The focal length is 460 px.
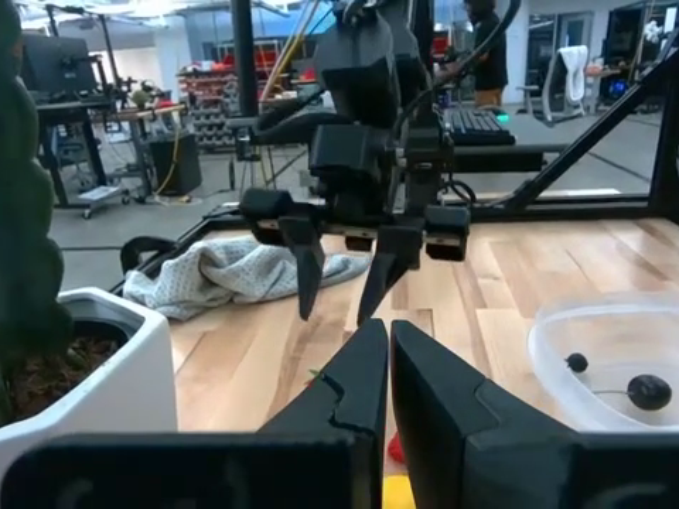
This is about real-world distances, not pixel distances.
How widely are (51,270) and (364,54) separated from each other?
0.790 feet

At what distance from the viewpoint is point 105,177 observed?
397.8 cm

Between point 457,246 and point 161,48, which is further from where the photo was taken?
point 161,48

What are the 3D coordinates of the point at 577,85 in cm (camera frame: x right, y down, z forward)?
(211.5, -149.9, 401.4)

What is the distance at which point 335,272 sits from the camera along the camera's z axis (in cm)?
58.5

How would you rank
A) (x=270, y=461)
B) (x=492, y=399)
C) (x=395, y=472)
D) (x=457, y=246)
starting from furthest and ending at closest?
(x=457, y=246) → (x=395, y=472) → (x=492, y=399) → (x=270, y=461)

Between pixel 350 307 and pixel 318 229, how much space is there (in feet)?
0.500

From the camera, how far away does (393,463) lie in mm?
301

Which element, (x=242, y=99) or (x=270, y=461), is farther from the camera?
(x=242, y=99)

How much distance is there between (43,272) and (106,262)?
2.947 m

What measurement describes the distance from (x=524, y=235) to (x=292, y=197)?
1.378 feet

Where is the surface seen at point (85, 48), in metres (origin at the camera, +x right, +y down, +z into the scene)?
(-2.061, -1.671, 3.730)

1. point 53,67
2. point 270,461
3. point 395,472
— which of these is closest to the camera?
point 270,461

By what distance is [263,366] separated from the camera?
0.414 m

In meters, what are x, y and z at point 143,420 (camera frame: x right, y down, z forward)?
(-0.083, 0.071, 0.194)

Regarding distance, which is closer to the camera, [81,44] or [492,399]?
[492,399]

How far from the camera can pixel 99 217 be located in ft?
12.237

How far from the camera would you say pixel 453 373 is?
0.245 feet

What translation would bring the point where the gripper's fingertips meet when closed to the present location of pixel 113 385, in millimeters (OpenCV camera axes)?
(-98, 30, 66)

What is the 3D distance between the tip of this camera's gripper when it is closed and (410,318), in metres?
0.374

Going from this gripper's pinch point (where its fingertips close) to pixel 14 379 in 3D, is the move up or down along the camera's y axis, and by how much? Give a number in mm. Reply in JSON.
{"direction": "down", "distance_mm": 30}

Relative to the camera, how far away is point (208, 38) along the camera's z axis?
172.37 inches

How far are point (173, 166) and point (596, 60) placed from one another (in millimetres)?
3936

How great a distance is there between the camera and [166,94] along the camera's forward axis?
173.05 inches

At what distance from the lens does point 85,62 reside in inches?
147.41

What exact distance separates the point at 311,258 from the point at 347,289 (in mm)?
189

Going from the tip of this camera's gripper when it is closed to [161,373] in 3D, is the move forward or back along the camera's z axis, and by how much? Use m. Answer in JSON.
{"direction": "forward", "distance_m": 0.102}
